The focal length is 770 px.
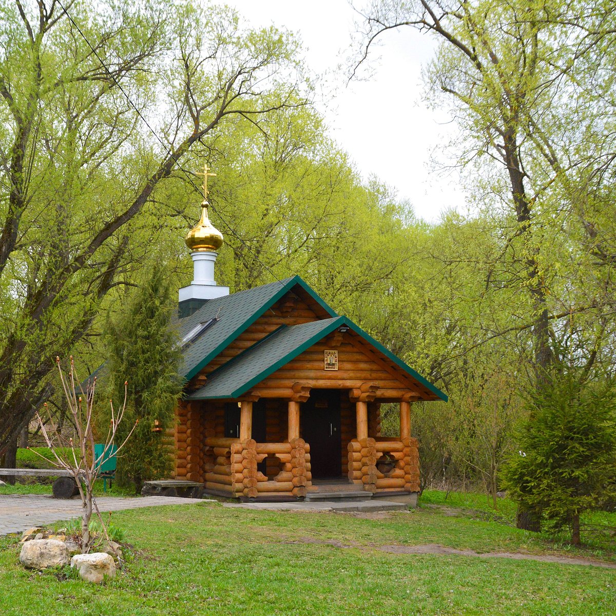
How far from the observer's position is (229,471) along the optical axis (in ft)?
53.5

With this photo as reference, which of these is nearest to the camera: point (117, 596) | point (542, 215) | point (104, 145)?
point (117, 596)

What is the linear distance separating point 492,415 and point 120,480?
9.60 m

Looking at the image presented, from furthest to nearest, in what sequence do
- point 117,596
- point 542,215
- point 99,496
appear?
1. point 99,496
2. point 542,215
3. point 117,596

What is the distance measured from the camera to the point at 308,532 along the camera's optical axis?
11.8 metres

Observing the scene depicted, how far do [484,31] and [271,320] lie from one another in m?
8.36

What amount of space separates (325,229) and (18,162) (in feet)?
41.4

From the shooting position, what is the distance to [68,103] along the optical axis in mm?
18578

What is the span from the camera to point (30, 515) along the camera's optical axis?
11664 mm

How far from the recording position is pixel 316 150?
29.1 metres

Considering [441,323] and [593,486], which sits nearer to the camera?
[593,486]

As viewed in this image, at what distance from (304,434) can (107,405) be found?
4.81 metres

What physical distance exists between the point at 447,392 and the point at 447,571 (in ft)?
52.7

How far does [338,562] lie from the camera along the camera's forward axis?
30.9 feet

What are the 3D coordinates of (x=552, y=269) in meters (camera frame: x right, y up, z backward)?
(3.78, 0.60, -11.98)

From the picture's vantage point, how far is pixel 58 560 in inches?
310

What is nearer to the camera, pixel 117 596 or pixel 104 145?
pixel 117 596

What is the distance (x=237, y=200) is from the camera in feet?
79.0

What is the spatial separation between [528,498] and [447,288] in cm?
606

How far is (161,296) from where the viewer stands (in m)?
17.1

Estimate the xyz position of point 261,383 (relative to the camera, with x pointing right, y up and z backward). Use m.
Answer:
(-0.96, -1.56, -15.96)

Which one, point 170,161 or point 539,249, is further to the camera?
point 170,161

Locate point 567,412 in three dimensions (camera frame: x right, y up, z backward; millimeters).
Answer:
(4514, -1826, -13453)
